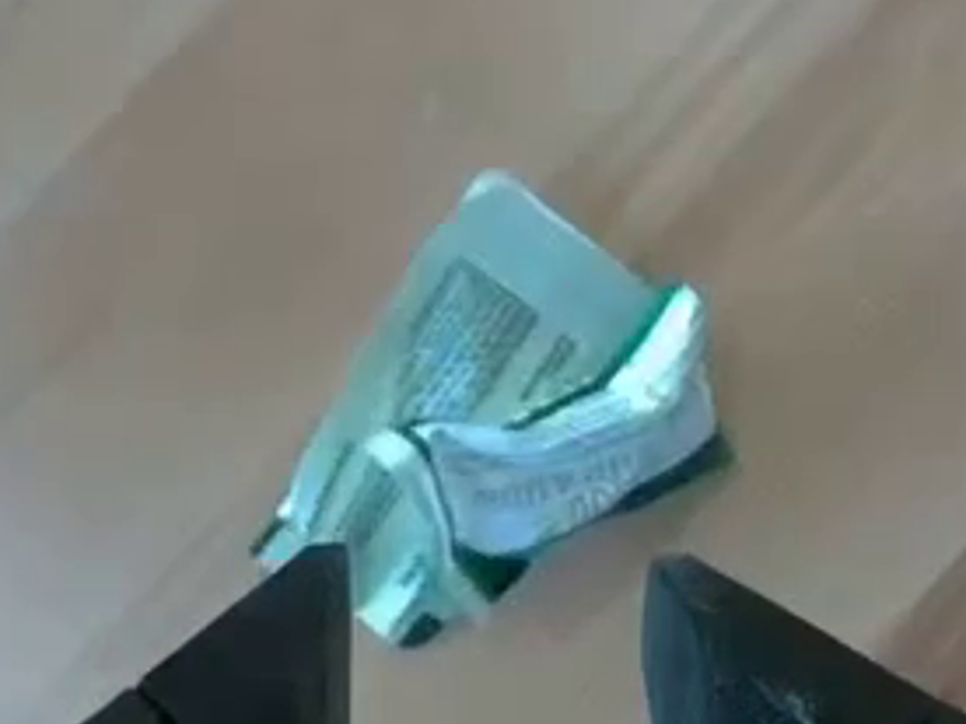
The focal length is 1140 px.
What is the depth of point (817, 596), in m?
0.175
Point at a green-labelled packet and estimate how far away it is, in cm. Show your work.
Pixel: (516, 424)
Edge pixels: (396, 641), (624, 268)
Size in pixels = sqrt((624 - 396)**2 + (641 - 268)**2) = 437 px
Physical size ~ 6.2 cm
Depth = focal length * physical size / size in pixels = 1140 * 6.2 / 437 = 16.2 cm
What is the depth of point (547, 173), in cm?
15.5
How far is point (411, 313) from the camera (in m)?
0.156
